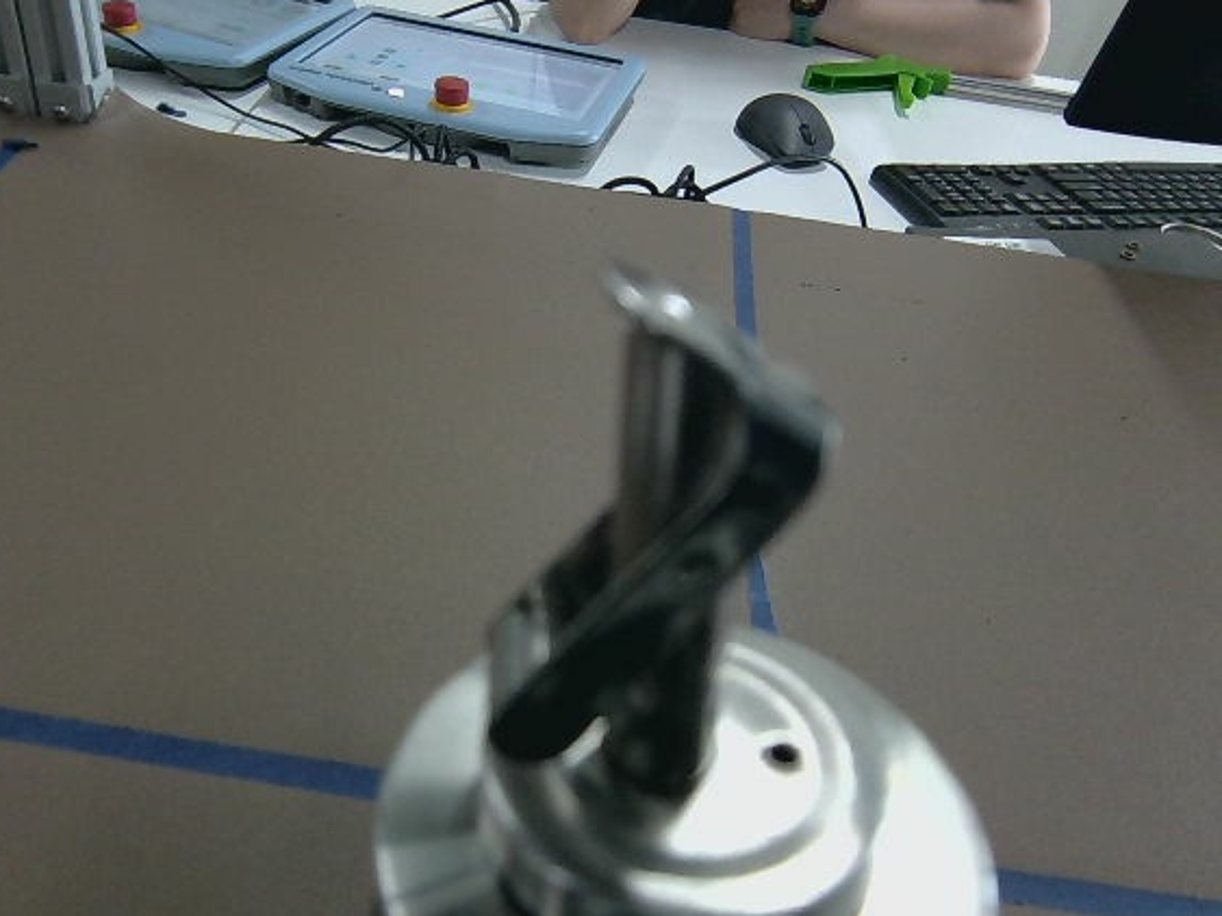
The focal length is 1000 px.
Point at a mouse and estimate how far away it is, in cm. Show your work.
Pixel: (780, 122)
Opposite edges: (734, 125), (828, 125)
Size in the image = 828 - 734 = 94 px
Real size: about 8.2 cm
Depth = focal length * real size / size in the image = 1000 * 8.2 / 94 = 87.2 cm
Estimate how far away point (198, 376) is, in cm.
41.6
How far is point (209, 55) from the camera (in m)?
0.870
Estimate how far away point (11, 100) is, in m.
0.560
